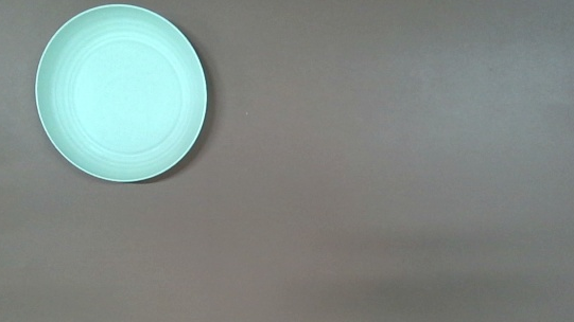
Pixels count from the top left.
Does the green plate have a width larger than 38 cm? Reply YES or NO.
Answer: NO
